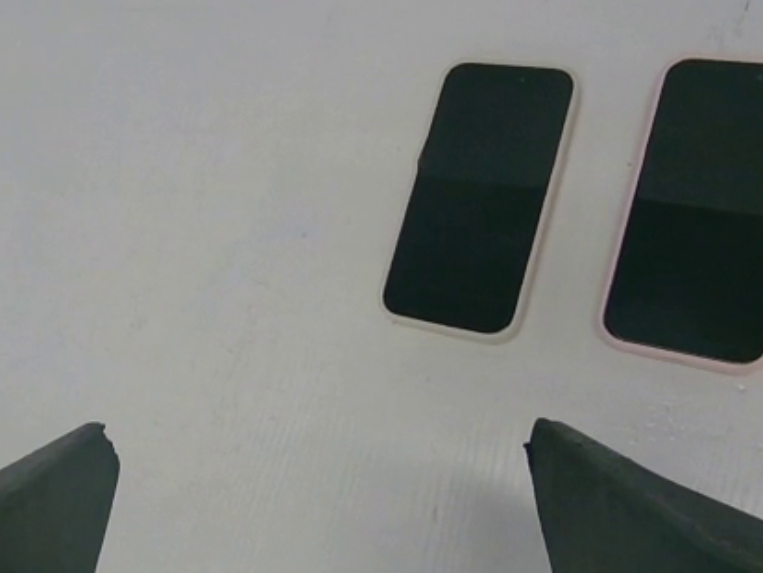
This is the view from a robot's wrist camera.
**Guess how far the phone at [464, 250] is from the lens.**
around 0.371 m

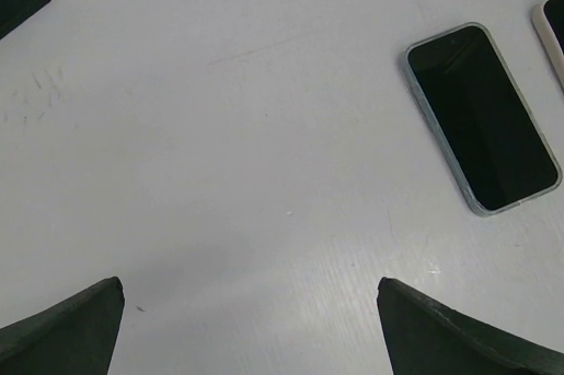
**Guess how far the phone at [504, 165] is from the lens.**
around 0.329 m

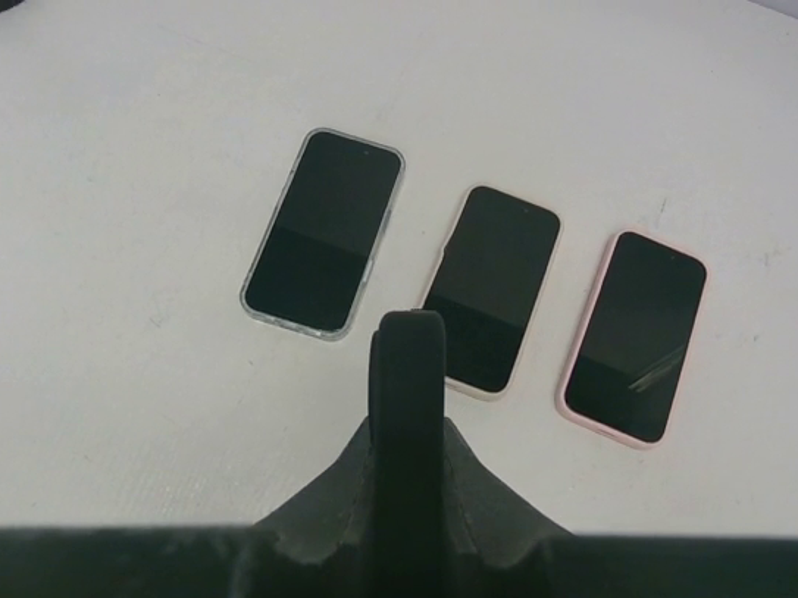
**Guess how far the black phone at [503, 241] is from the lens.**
around 0.400 m

